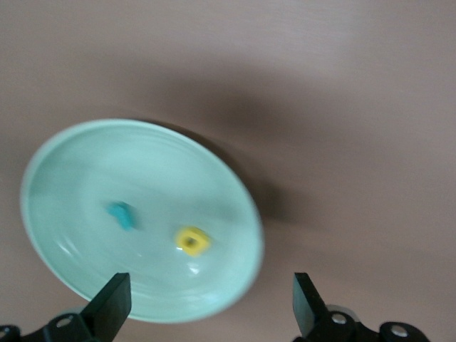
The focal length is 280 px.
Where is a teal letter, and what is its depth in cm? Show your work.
Position in the image: (123, 216)
Endpoints: (113, 203), (134, 226)
Size in pixels = √((134 − 113)² + (226 − 203)²) = 31 px
True size ≈ 2.8 cm
Distance = focal length × true size ÷ size in pixels = 280 × 2.8 ÷ 31 = 25.3 cm
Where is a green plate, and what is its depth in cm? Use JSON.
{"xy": [107, 163], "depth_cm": 22.4}
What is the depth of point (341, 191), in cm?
22.3
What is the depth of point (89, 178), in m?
0.232
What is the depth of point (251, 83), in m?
0.196
